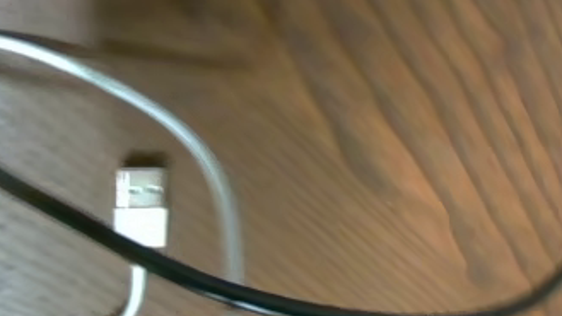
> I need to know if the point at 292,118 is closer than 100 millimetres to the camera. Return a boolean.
False
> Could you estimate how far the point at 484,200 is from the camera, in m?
Close to 0.216 metres.
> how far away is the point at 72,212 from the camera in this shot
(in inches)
6.6 inches.
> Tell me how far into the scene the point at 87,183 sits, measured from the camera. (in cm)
Estimated at 16.5 centimetres.
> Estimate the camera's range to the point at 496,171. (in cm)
21.2 centimetres from the camera.
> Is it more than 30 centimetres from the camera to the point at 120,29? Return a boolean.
False
